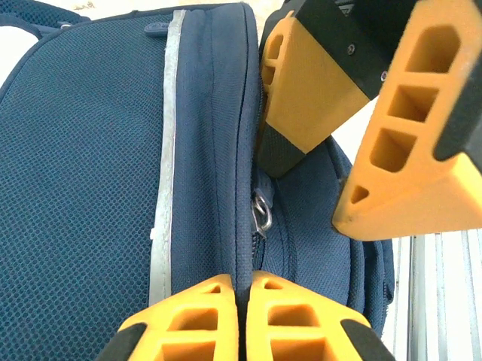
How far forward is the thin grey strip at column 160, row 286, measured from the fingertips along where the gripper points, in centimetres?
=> 1.0 centimetres.
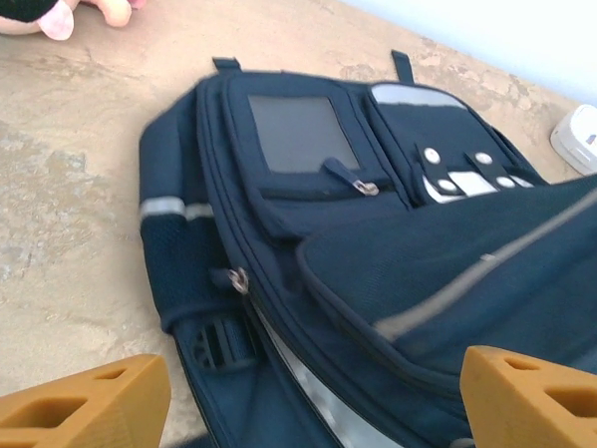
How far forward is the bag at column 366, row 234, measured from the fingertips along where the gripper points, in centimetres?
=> 12.6 centimetres.
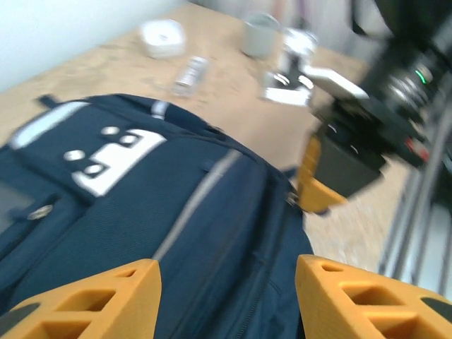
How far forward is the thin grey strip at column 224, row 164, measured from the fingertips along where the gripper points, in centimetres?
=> 19.9 centimetres.
